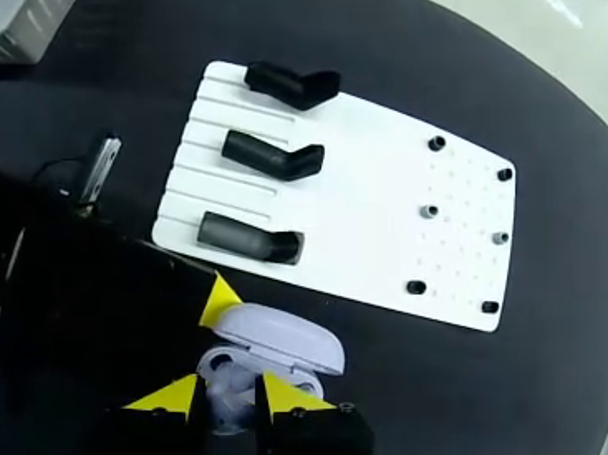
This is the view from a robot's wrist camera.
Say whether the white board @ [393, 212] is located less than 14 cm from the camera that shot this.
no

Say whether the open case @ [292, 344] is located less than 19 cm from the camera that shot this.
yes

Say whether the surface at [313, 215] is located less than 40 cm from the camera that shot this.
yes

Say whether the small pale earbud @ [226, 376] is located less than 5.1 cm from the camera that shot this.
no

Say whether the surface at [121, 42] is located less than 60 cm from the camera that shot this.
yes

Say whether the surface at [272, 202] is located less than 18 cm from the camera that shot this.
no

